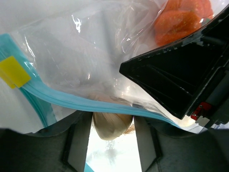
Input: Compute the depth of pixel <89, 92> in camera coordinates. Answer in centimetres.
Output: 14.8
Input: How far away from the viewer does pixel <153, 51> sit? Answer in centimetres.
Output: 12.4
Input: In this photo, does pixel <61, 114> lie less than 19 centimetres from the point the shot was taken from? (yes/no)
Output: yes
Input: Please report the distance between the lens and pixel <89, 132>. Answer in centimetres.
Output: 12.4
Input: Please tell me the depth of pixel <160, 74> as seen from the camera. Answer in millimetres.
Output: 127
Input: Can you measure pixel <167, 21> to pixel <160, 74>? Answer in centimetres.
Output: 8.4
